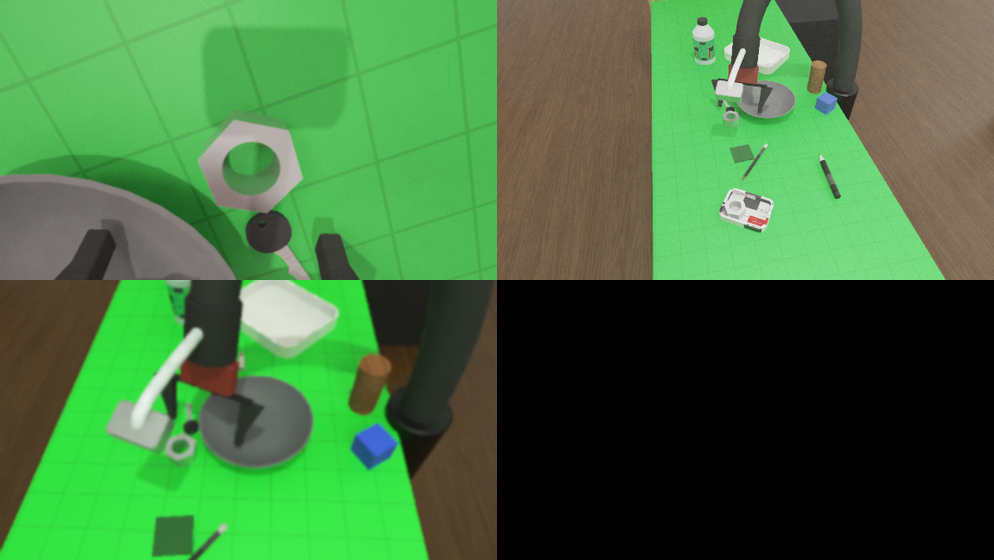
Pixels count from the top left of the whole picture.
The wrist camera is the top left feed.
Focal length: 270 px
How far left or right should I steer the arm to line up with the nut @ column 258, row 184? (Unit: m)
That's 0.020 m to the right.
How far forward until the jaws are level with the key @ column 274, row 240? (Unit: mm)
7 mm more.
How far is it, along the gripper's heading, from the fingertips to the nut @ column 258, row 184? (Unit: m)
0.012 m.
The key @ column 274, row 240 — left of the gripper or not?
No
